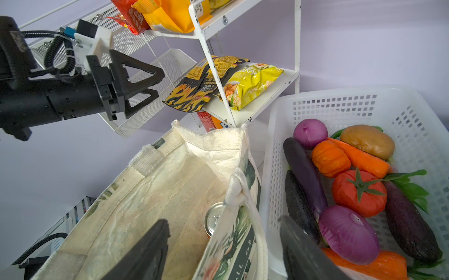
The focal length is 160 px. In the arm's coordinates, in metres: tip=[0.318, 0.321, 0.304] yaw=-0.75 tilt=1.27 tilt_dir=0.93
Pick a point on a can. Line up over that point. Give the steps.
Can: pixel (215, 210)
Where the gripper would land: (257, 262)
Error right in the image ~ -0.066 m
Error up in the image ~ 0.077 m
Image right, in the arm's axes = (cos(yaw), sin(yaw)) = (cos(-0.75), sin(-0.75)) = (0.732, -0.682)
Image up, in the arm's axes = (-sin(yaw), cos(yaw)) = (0.682, 0.732)
Move = error right * image right + error up * image up = -0.066 * (0.732, -0.682) + 0.077 * (0.682, 0.732) = (0.004, 0.101) m
Goal = tip + move = (0.318, 0.321) + (0.004, 0.101) = (0.322, 0.422) m
Distance to move = sqrt(0.004**2 + 0.101**2) = 0.101 m
Lined up before moving (within 0.02 m)? 0.101 >= 0.02, so no
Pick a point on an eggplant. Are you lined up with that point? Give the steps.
Eggplant: pixel (297, 155)
Where the gripper would land: (257, 262)
Error right in the image ~ 0.103 m
Error up in the image ~ 0.181 m
Image right, in the arm's axes = (cos(yaw), sin(yaw)) = (cos(-0.75), sin(-0.75)) = (0.732, -0.682)
Image up, in the arm's axes = (-sin(yaw), cos(yaw)) = (0.682, 0.732)
Move = error right * image right + error up * image up = 0.103 * (0.732, -0.682) + 0.181 * (0.682, 0.732) = (0.199, 0.062) m
Goal = tip + move = (0.318, 0.321) + (0.199, 0.062) = (0.517, 0.383) m
Distance to move = sqrt(0.199**2 + 0.062**2) = 0.208 m
Lined up (within 0.02 m)? 0.208 >= 0.02, so no
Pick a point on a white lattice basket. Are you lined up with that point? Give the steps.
White lattice basket: pixel (393, 108)
Where the gripper would land: (257, 262)
Error right in the image ~ 0.308 m
Error up in the image ~ 0.231 m
Image right, in the arm's axes = (cos(yaw), sin(yaw)) = (cos(-0.75), sin(-0.75)) = (0.732, -0.682)
Image up, in the arm's axes = (-sin(yaw), cos(yaw)) = (0.682, 0.732)
Move = error right * image right + error up * image up = 0.308 * (0.732, -0.682) + 0.231 * (0.682, 0.732) = (0.383, -0.041) m
Goal = tip + move = (0.318, 0.321) + (0.383, -0.041) = (0.701, 0.280) m
Distance to move = sqrt(0.383**2 + (-0.041)**2) = 0.385 m
Lined up (within 0.02 m)? 0.385 >= 0.02, so no
